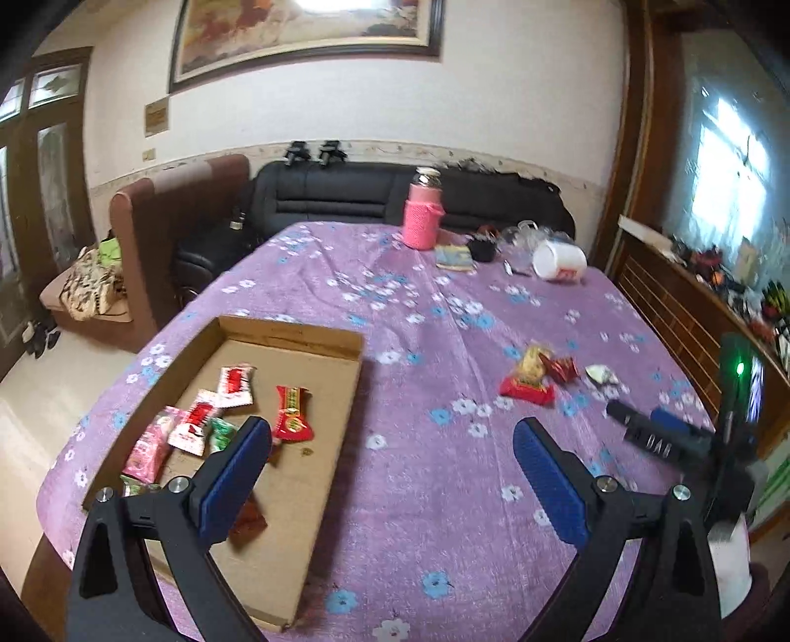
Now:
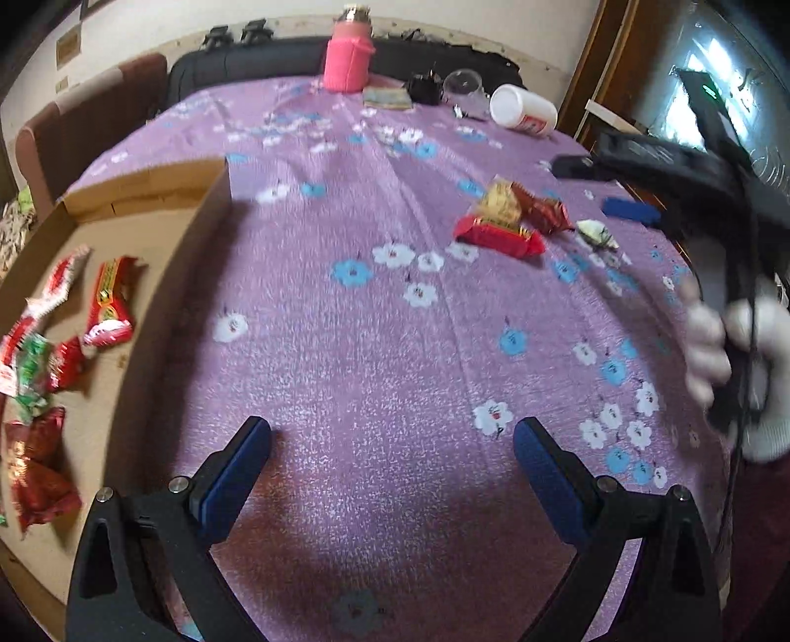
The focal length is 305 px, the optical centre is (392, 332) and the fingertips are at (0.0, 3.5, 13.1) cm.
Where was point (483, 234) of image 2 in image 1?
[517, 391]
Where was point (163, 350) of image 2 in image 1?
[339, 450]
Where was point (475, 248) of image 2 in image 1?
[511, 399]
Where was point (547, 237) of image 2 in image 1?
[560, 386]
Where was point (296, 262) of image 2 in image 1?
[409, 408]
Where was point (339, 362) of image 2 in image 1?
[435, 463]
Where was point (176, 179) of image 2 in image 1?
[325, 338]
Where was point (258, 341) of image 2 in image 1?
[392, 450]
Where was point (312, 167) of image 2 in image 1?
[410, 337]
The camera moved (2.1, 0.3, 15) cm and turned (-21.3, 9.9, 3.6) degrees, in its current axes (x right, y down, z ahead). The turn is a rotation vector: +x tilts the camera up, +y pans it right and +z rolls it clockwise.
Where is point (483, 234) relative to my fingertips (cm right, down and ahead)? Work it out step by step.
Match in image 1: (517, 391)
Lens distortion: too large to triangulate
Depth ≈ 20.4 cm
Right of the camera ≈ 6.5 cm
Down from the camera ≈ -7.0 cm
From the fingertips = (right, down, depth) − fingertips = (6.5, -7.0, 20.4) − (0.0, 3.5, 13.1) = (6.5, -10.5, 7.3) cm
Between the fingers? no
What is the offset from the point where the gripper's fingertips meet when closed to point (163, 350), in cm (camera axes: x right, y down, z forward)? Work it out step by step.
Match in image 1: (339, 450)
Lens distortion: too large to triangulate
Depth ≈ 11.7 cm
Right of the camera ≈ -11.2 cm
Down from the camera ≈ 0.9 cm
From the fingertips = (right, down, depth) − fingertips = (-11.2, 0.9, 11.7) − (0.0, 3.5, 13.1) = (-11.2, -2.6, -1.4) cm
Between the fingers? no
